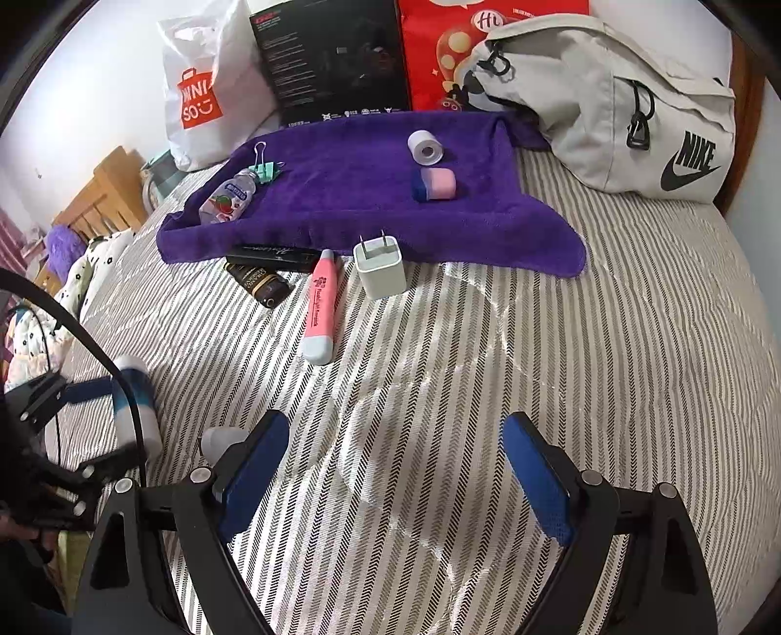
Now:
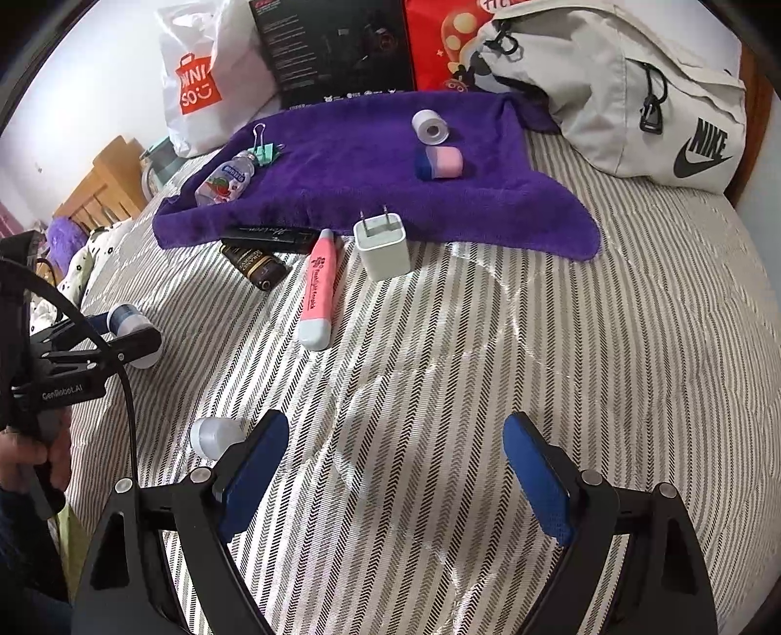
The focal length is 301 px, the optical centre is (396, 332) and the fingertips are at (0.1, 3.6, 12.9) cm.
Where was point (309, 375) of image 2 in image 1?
[313, 388]
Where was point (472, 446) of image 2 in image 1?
[464, 451]
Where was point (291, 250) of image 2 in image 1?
[293, 269]
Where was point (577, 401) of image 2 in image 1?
[561, 410]
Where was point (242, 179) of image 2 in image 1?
[244, 197]
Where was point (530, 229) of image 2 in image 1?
[519, 250]
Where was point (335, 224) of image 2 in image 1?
[335, 245]
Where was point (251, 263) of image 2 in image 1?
[255, 281]
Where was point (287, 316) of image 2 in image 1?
[291, 332]
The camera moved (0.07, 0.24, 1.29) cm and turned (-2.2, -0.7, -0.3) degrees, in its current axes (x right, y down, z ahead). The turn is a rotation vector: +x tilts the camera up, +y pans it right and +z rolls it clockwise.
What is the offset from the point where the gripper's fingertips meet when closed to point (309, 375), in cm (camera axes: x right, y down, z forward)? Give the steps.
Match in image 1: (313, 388)
Lens distortion: small
Corrected for the turn = (313, 388) rotated by (2.2, 0.7, 0.3) degrees = (317, 376)
Disparity in x = 317 - 309 = 8 px, too small to triangulate
Estimated depth ≈ 15.0 cm
Right of the camera ≈ -4.5 cm
Down from the camera ≈ 2.2 cm
Offset = (right, down, depth) - fingertips = (-4.5, 2.2, 15.0) - (0.1, 3.6, 12.9) = (-4.6, -1.4, 2.1) cm
Would closing now pinch that exact spot? no
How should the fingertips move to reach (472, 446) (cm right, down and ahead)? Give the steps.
Match in image 1: (464, 451)
Lens distortion: small
Corrected for the turn = (464, 451) rotated by (2.2, 0.7, 0.3) degrees = (466, 438)
Disparity in y = 438 - 446 = -8 px, too small to triangulate
Estimated depth ≈ 12.1 cm
Right of the camera ≈ 3.3 cm
Down from the camera ≈ 4.9 cm
Offset = (right, down, depth) - fingertips = (3.3, 4.9, 12.1) - (0.1, 3.6, 12.9) = (3.2, 1.3, -0.8) cm
Would closing now pinch that exact spot? maybe
